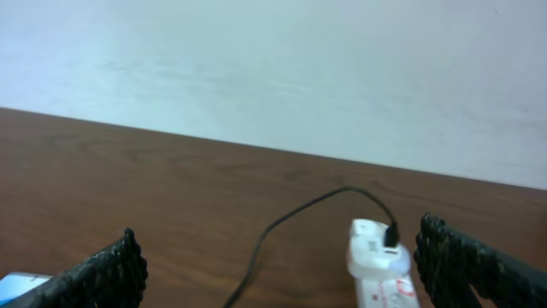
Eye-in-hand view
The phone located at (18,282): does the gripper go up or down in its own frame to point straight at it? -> down
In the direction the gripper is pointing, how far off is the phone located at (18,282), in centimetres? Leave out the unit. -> 15
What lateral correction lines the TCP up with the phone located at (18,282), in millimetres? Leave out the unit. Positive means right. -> -295
